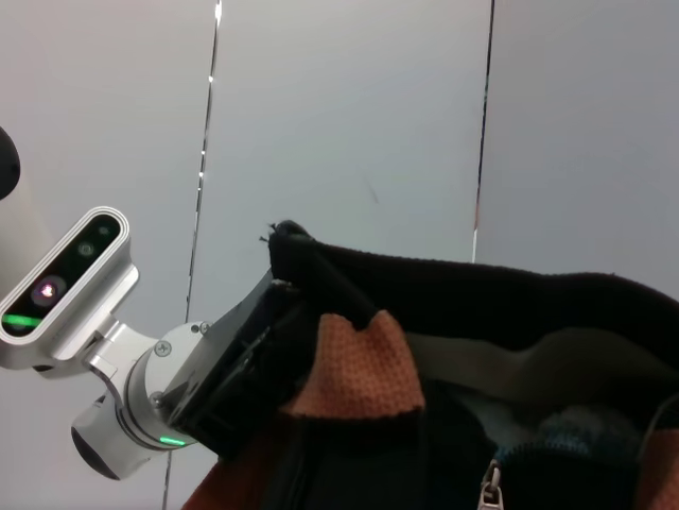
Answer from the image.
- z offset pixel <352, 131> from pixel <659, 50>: 7.0 inches
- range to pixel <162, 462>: 29.7 inches
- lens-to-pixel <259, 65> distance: 31.5 inches
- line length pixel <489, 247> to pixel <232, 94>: 15.6 inches
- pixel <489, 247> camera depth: 34.8 inches
